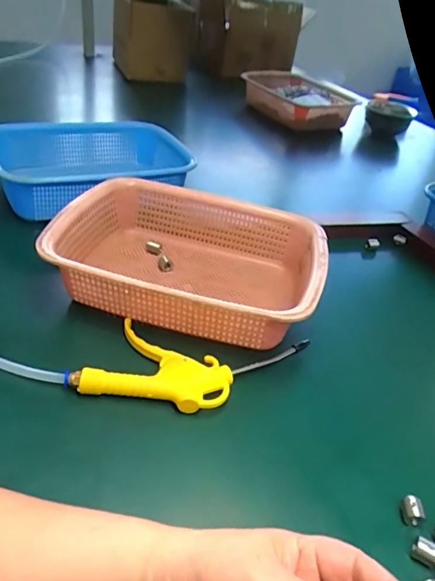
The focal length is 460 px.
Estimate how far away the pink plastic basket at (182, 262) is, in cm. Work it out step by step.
Endpoints: (43, 229), (320, 297)
True span ≈ 33.0 cm
Span in the image = √((320 − 43)² + (297 − 229)²) = 285 px
Distance = focal length × true span / span in the image = 460 × 33.0 / 285 = 53.3 cm
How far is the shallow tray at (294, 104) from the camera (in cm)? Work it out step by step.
Endpoints: (241, 76), (349, 117)
True span ≈ 27.6 cm
Span in the image = √((349 − 241)² + (117 − 76)²) = 116 px
Distance = focal length × true span / span in the image = 460 × 27.6 / 116 = 109.4 cm
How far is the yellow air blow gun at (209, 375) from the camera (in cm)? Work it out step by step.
Endpoints: (67, 384), (308, 341)
True span ≈ 23.6 cm
Span in the image = √((308 − 67)² + (384 − 341)²) = 245 px
Distance = focal length × true span / span in the image = 460 × 23.6 / 245 = 44.3 cm
